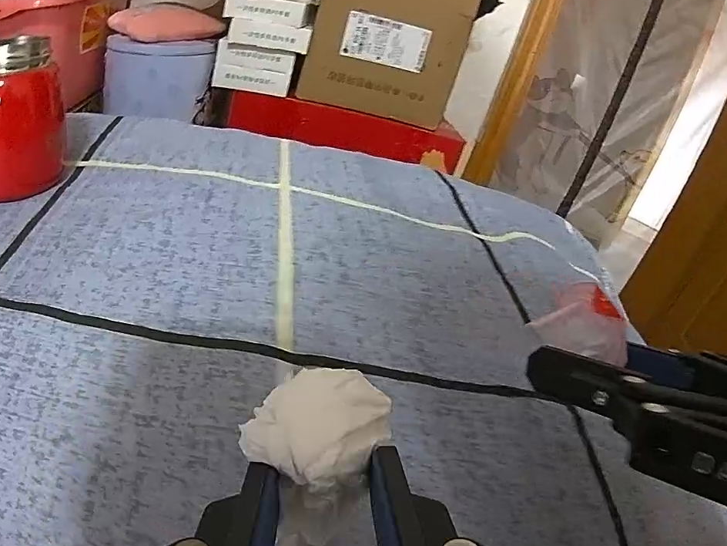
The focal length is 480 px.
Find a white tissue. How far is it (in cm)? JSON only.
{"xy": [318, 429], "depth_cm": 11.2}
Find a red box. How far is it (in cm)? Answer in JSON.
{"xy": [293, 119], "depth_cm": 68.3}
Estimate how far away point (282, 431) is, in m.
0.112
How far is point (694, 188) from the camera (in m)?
1.096
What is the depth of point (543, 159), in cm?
116.6
